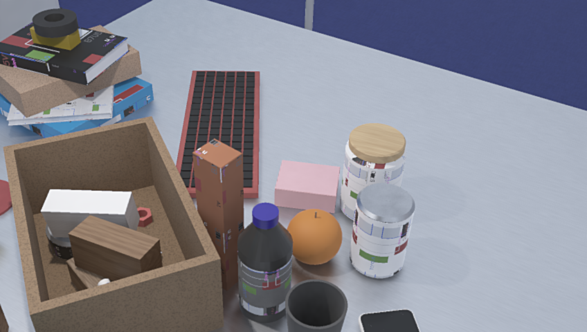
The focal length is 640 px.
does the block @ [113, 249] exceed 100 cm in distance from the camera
No.
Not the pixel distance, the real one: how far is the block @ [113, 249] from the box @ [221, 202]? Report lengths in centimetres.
A straight line from the block @ [113, 249] to the box @ [221, 202] would be 13.8 cm long.
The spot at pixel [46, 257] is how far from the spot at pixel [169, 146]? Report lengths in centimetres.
The distance of the spot at pixel [169, 146] from the spot at pixel [46, 257] is about 28.7 cm.
